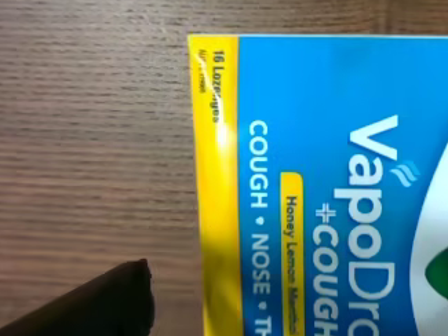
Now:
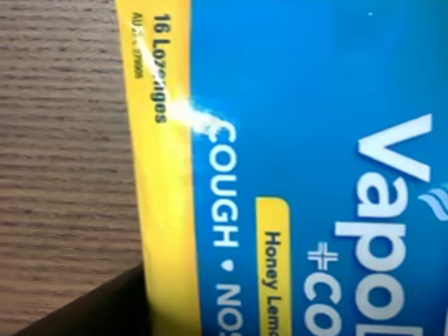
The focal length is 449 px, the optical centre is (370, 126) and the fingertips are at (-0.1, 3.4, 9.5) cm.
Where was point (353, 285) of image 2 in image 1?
[346, 233]
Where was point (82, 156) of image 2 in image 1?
[140, 153]
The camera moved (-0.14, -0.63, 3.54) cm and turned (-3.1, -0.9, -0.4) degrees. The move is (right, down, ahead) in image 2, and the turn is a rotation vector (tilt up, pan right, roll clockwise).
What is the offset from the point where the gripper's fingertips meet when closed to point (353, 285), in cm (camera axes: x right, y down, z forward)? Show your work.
In image 1: (346, 233)
Lens distortion: small
Corrected for the turn = (346, 233) rotated by (3.1, 0.9, 0.4) degrees = (353, 207)
Disparity in y = 207 − 285 = -78 px
Pixels from centre = 207 − 126 = 81 px
Depth = (focal length × move down − pixels from centre × move ahead) / disparity = (449 × (-0.63) − 81 × 3.54) / (-78) = (-282.87 − 286.74) / (-78) = -569.61 / (-78) = 7.3 cm
Right of the camera = (x − centre x) × depth / focal length = (353 − 370) × 7.3 / 449 = -0.3 cm
Down from the camera = (y − centre y) × depth / focal length = (285 − 126) × 7.3 / 449 = 2.6 cm
From the fingertips = (right, down, depth) − fingertips = (-0.3, 2.6, 7.3) − (-0.1, 3.4, 9.5) = (-0.2, -0.8, -2.2) cm
Between the fingers? maybe
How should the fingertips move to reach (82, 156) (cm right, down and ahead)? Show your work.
In image 1: (140, 153)
Lens distortion: small
Corrected for the turn = (140, 153) rotated by (3.1, 0.9, 0.4) degrees = (149, 127)
Disparity in x = 149 − 82 = 67 px
Pixels from centre = 149 − 370 = -221 px
Depth = (focal length × move right − pixels from centre × move ahead) / disparity = (449 × (-0.14) − (-221) × 3.54) / 67 = (-62.86 − (-782.34)) / 67 = 719.48 / 67 = 10.7 cm
Right of the camera = (x − centre x) × depth / focal length = (82 − 370) × 10.7 / 449 = -6.9 cm
Down from the camera = (y − centre y) × depth / focal length = (156 − 126) × 10.7 / 449 = 0.7 cm
From the fingertips = (right, down, depth) − fingertips = (-6.9, 0.7, 10.7) − (-0.1, 3.4, 9.5) = (-6.8, -2.7, 1.2) cm
Between the fingers? no
